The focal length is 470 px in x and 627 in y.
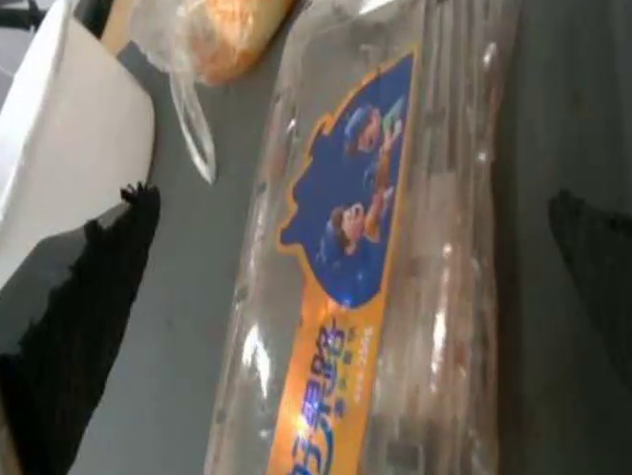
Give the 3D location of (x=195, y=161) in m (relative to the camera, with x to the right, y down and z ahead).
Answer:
(-0.077, -0.037, 0.295)

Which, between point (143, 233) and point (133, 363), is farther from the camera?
point (133, 363)

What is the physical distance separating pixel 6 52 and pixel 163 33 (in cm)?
103.8

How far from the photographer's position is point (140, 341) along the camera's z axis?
11.83 inches

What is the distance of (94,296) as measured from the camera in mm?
91

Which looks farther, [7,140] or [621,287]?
[7,140]

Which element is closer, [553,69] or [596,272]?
[596,272]

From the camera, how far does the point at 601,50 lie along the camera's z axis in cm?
14.2

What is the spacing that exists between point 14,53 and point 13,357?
1260 millimetres

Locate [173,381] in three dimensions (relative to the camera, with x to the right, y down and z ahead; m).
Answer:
(-0.079, 0.060, 0.260)

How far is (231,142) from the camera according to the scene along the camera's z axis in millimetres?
290

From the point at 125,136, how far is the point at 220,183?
0.125m

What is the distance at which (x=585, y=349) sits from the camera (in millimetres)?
125

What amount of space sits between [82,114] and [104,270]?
0.278 meters

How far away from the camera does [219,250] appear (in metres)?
0.264

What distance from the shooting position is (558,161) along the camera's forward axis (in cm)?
14.3

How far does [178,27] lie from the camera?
0.291 m

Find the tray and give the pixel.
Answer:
[370,144]
